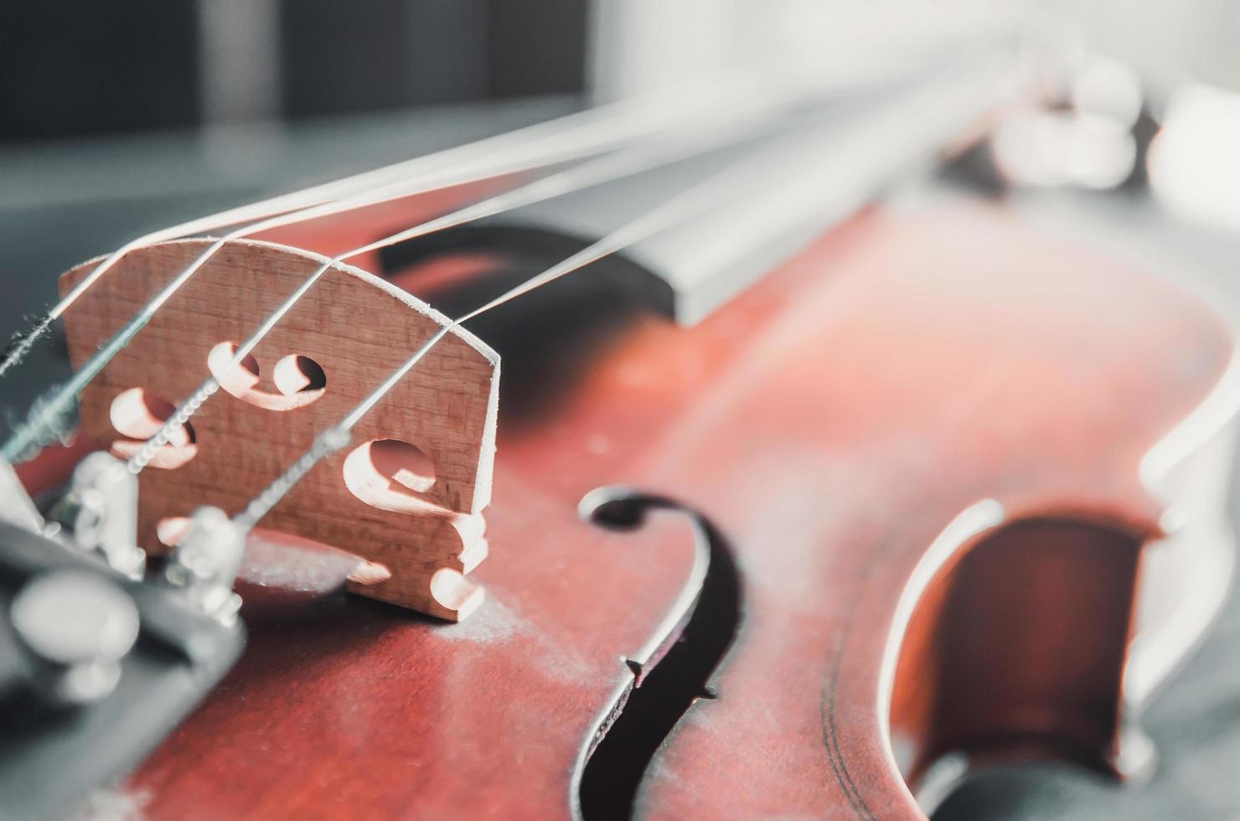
depth at the violin bridge at pixel 299,400: 12.8 cm
point 1041,638 z distance from camera: 17.4 cm
depth at point 188,572: 11.6 cm
measured depth of point 870,568: 15.1 cm
point 207,448 distance from the violin bridge at pixel 299,400: 0.9 cm
